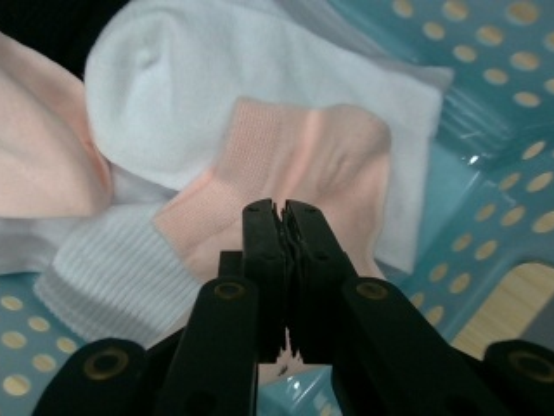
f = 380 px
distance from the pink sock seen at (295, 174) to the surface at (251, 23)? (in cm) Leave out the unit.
6.4

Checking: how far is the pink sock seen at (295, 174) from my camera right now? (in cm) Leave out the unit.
12.9

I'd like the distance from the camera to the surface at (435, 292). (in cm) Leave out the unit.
15.0

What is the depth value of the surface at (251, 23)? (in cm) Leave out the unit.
14.5

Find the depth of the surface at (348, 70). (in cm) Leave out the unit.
15.4

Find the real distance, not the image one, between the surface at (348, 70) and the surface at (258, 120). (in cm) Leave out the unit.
4.5

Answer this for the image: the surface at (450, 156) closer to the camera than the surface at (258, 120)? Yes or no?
No

